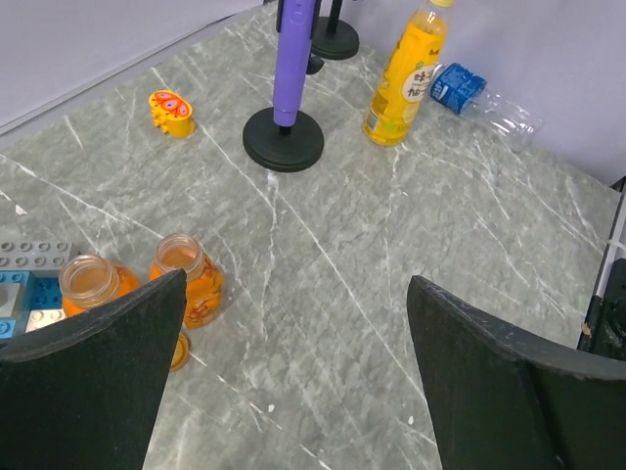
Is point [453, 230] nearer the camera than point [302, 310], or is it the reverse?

point [302, 310]

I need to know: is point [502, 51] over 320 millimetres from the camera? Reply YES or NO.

YES

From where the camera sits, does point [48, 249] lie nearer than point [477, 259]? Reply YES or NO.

YES

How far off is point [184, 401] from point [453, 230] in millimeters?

approx. 388 millimetres

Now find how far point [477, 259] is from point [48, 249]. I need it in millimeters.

approx. 495 millimetres

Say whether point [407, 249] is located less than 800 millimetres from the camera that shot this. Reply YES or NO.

YES

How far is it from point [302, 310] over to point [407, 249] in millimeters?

approx. 162 millimetres

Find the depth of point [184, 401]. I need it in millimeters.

approx. 362 millimetres

